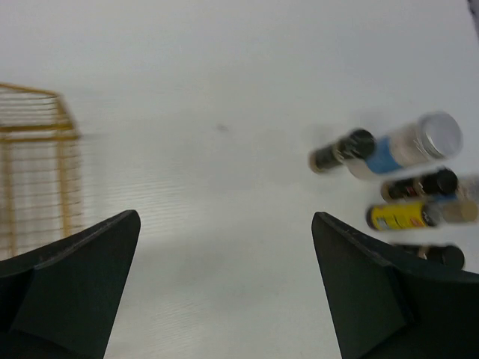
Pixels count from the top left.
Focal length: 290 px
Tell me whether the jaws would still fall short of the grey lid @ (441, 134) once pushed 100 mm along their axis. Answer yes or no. yes
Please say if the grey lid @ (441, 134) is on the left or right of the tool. In this image, the grey lid @ (441, 134) sits on the gripper's right.
